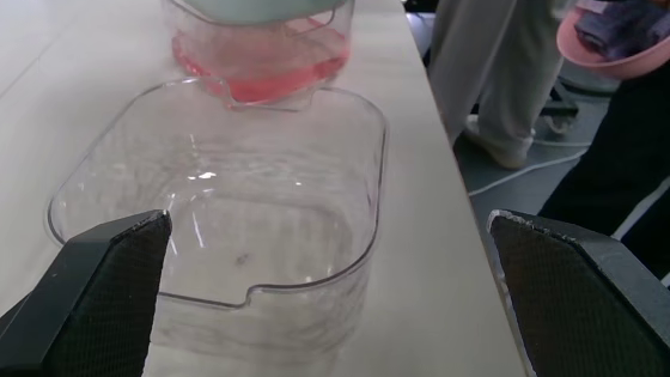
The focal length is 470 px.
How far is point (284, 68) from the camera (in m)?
0.393
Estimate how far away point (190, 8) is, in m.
0.384
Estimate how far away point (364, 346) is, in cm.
23.3
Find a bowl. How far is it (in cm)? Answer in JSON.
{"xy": [272, 61], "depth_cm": 38.2}
